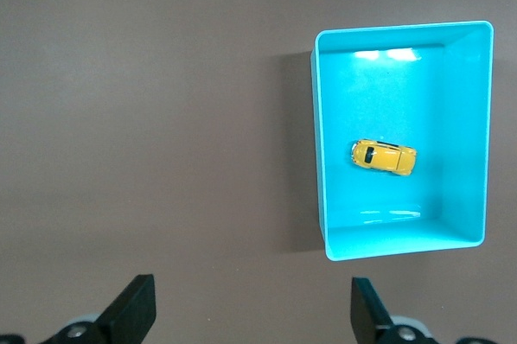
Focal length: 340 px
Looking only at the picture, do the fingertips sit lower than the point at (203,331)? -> No.
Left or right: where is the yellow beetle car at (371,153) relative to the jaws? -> Right, judging by the image.
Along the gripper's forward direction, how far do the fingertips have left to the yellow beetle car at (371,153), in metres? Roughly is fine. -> Still 0.37 metres.
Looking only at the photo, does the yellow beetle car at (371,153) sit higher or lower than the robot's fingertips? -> In the photo, the yellow beetle car at (371,153) appears higher than the robot's fingertips.
